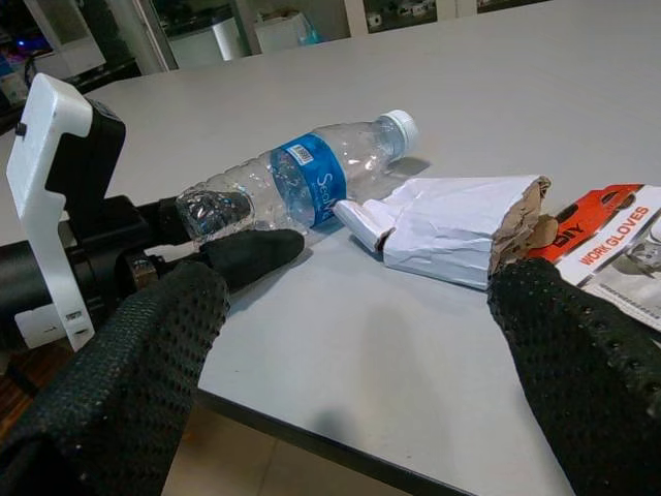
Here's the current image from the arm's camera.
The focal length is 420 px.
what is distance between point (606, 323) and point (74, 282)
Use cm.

Looks like 17.8 centimetres.

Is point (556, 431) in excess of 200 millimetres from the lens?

no

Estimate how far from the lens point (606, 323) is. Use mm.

Roughly 67 millimetres.

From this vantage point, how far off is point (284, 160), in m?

It's roughly 0.238 metres from the lens.

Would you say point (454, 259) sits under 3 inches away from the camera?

no

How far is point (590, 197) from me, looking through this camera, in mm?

It's roughly 195 millimetres from the lens.

